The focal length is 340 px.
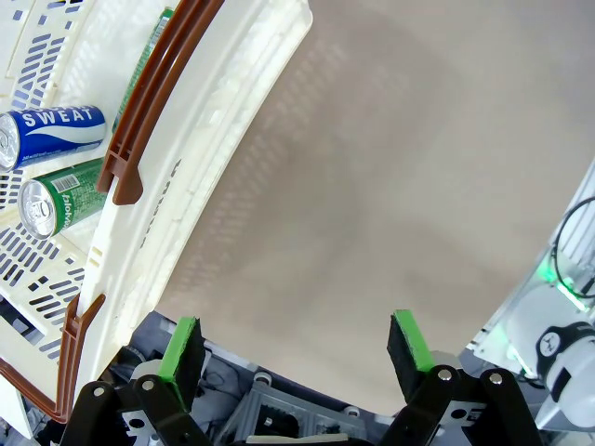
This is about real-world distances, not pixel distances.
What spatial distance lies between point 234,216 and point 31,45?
29.0 centimetres

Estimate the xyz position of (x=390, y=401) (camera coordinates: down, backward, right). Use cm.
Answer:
(24.0, -41.4, 13.0)

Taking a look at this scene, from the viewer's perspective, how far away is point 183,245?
351 mm

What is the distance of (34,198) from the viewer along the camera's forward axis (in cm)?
21.3

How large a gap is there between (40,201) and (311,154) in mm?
245

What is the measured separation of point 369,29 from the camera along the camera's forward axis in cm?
26.8

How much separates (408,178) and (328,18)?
0.564 ft

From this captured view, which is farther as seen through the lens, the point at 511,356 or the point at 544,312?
the point at 511,356

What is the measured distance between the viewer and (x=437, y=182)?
0.311 m

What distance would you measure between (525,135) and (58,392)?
0.477m

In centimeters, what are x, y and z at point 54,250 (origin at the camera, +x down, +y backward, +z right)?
(2.7, -34.6, -30.2)

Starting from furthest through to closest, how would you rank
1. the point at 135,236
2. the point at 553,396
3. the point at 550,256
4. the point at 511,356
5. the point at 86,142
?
1. the point at 511,356
2. the point at 550,256
3. the point at 553,396
4. the point at 86,142
5. the point at 135,236

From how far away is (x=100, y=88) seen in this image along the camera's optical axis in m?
0.305

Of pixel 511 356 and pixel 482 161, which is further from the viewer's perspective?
pixel 511 356

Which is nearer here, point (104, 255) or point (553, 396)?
point (104, 255)

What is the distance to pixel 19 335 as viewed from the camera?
22.9cm

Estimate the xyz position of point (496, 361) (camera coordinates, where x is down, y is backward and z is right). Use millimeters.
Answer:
(248, -517, 374)

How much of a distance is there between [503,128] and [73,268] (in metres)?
0.506

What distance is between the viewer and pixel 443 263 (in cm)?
33.9

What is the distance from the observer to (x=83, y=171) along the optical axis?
10.18 inches

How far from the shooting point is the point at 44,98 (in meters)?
0.294

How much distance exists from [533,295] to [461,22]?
442 millimetres

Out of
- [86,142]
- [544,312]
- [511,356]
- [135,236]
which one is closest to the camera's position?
[135,236]
